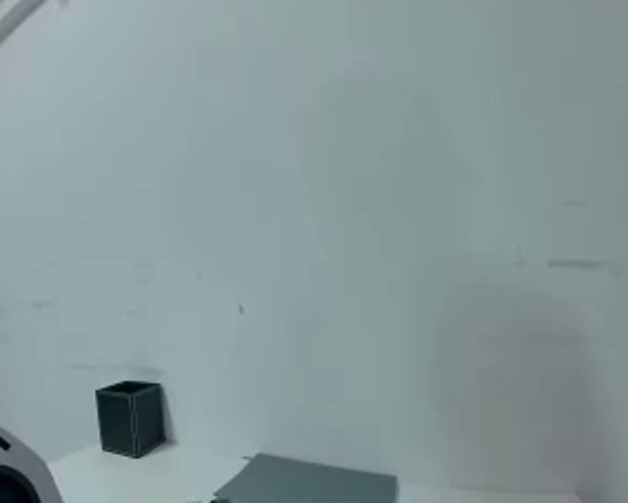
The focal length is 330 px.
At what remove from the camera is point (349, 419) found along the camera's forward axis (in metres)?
0.470

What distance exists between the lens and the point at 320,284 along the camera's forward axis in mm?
510

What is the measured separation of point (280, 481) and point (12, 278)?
3.006 ft

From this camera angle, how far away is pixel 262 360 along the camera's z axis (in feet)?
1.680

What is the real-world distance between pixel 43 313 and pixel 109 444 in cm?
43.8

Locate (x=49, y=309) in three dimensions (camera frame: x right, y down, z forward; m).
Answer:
(-0.644, 0.120, 0.648)

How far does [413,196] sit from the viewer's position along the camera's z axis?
19.67 inches

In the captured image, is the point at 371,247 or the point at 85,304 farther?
the point at 85,304

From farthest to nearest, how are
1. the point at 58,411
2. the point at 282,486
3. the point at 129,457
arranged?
the point at 58,411, the point at 129,457, the point at 282,486

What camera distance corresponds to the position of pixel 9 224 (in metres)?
0.735

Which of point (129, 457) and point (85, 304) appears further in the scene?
point (85, 304)

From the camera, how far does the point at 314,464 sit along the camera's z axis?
18.37 inches

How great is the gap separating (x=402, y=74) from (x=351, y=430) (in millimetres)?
544

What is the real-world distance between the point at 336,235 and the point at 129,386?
0.467 meters

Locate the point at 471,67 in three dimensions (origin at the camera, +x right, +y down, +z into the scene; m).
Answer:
(0.247, -0.280, 0.506)

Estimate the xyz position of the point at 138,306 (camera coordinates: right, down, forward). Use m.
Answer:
(-0.336, 0.100, 0.581)

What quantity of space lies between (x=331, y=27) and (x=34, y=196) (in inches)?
32.21

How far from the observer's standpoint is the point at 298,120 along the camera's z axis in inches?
21.90

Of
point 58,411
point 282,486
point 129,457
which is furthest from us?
point 58,411

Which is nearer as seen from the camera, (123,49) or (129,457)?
(129,457)

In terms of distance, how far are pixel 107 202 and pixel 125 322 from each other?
0.878ft

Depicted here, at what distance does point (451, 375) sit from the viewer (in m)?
0.451

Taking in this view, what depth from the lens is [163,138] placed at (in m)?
0.618
